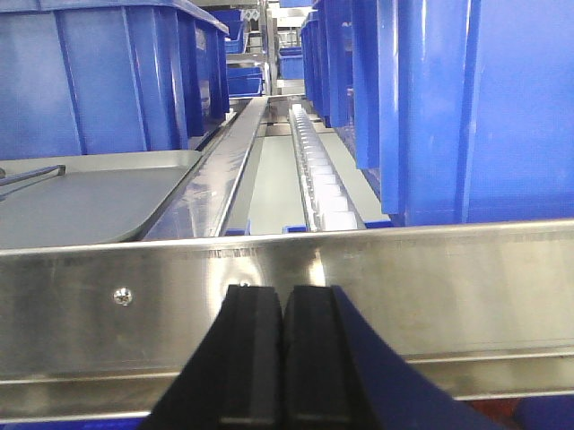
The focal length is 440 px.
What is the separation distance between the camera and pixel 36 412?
22.1cm

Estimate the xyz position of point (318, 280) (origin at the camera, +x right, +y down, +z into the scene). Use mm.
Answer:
(16, 39, 216)

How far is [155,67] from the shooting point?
0.43 metres

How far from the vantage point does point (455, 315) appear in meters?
0.22

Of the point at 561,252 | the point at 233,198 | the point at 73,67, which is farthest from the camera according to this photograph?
the point at 73,67

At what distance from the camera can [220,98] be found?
2.583 ft

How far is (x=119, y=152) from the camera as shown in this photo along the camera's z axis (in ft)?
1.47

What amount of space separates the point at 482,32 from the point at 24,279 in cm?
24.7

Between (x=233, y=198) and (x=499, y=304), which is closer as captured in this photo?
(x=499, y=304)

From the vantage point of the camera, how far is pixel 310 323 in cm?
9.0

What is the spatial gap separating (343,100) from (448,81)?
276 millimetres

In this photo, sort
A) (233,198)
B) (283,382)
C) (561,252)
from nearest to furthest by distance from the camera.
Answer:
(283,382) < (561,252) < (233,198)

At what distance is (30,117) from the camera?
44.7cm

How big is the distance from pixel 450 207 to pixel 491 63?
0.245 ft

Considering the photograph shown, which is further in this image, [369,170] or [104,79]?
[104,79]

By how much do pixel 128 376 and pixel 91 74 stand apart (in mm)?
320

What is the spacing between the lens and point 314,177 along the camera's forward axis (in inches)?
16.62

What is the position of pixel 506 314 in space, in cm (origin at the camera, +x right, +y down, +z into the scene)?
(10.7, 5.5, 21.6)

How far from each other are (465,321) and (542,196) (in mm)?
91

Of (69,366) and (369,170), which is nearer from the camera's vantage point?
(69,366)

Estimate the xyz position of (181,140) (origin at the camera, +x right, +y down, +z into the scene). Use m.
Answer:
(-0.112, -0.065, 0.479)

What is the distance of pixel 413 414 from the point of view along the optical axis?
64 millimetres

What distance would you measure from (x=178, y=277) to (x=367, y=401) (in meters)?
0.16
